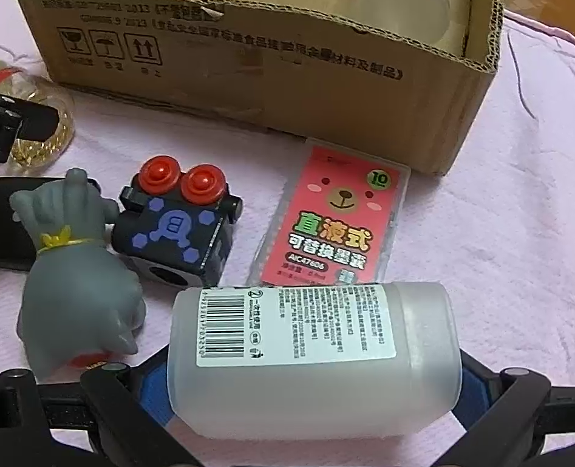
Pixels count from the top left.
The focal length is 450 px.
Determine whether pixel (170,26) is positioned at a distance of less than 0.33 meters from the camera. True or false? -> True.
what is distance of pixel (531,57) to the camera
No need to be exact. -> 0.28 meters.
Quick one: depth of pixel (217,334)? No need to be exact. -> 0.11 meters.
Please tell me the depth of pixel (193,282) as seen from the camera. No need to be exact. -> 0.18 meters.
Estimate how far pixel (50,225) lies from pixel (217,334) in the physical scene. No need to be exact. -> 0.09 meters.
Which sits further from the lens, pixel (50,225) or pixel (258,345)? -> Pixel (50,225).
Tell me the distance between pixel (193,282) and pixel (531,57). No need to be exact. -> 0.29 meters.
